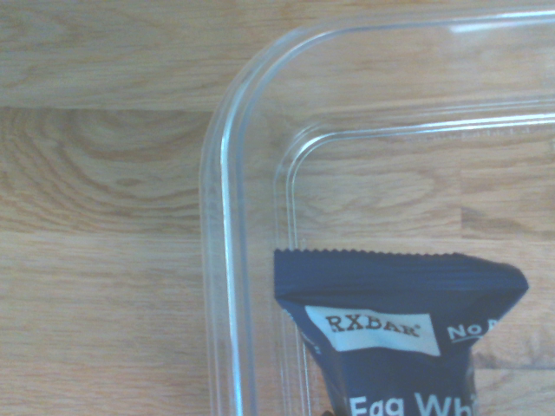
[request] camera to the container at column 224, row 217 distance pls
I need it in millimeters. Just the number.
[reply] 217
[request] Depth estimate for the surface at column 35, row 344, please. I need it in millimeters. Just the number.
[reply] 213
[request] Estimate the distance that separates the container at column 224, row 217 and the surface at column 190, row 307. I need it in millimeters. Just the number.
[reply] 39
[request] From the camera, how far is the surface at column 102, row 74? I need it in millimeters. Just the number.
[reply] 222
